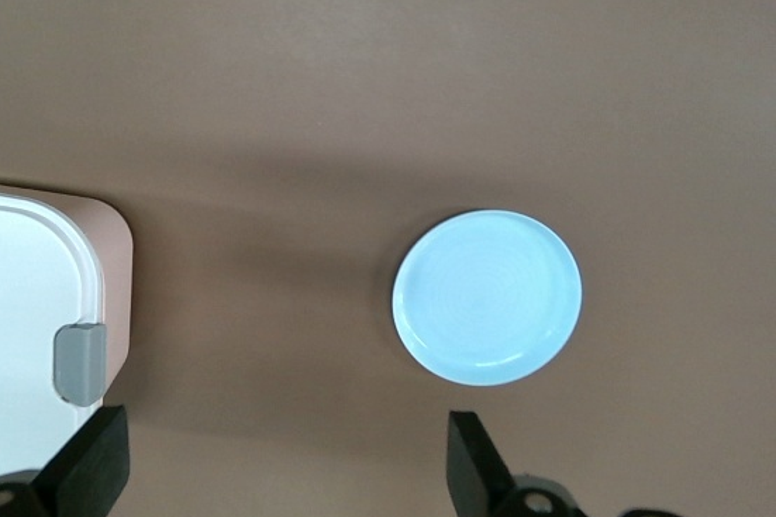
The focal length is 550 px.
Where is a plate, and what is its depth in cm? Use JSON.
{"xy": [487, 296], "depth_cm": 54.7}
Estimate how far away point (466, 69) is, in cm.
50.0
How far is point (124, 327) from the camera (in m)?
0.530
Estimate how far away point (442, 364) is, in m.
0.558
